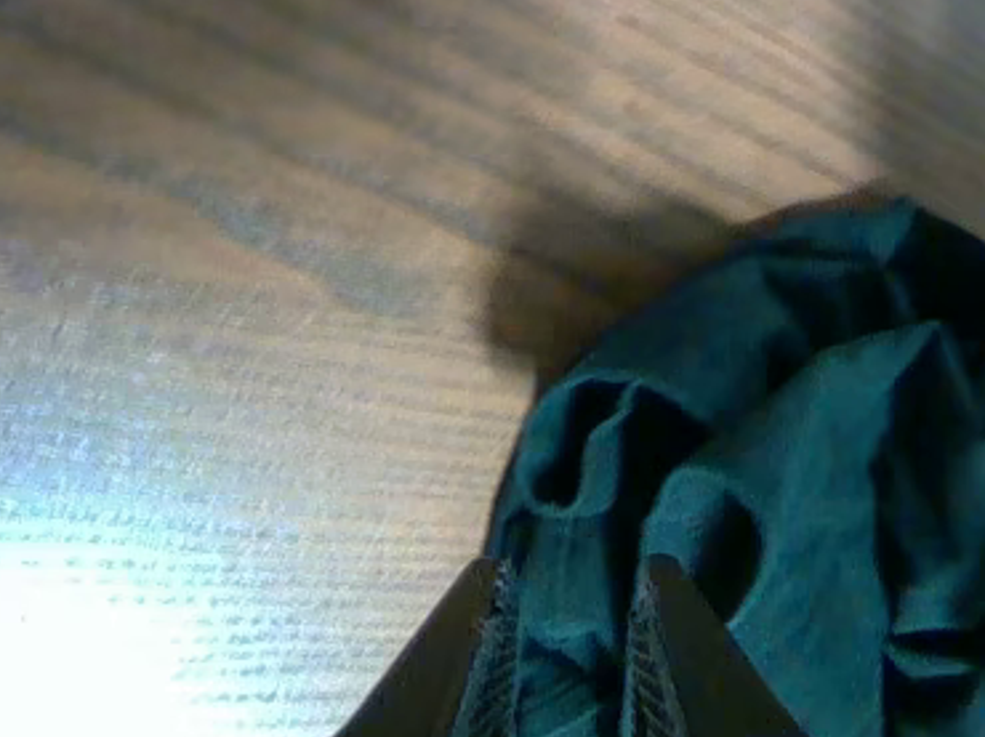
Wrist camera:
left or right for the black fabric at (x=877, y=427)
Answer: right
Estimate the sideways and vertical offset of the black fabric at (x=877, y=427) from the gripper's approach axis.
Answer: 7.9 cm to the right, then 5.2 cm down
